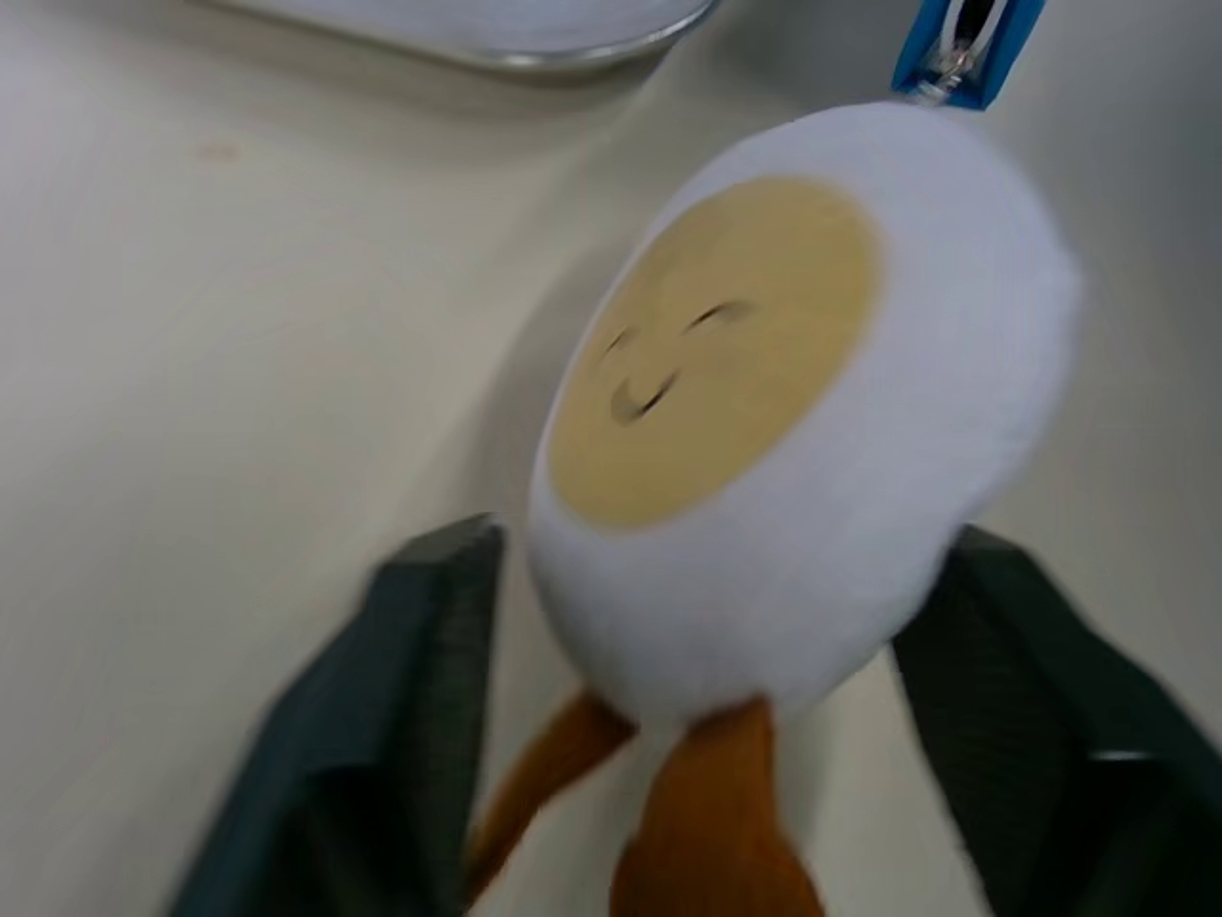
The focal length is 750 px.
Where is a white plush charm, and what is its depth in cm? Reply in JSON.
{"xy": [821, 362], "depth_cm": 8.3}
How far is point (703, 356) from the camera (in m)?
0.099
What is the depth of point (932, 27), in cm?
15.6
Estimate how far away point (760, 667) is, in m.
0.075
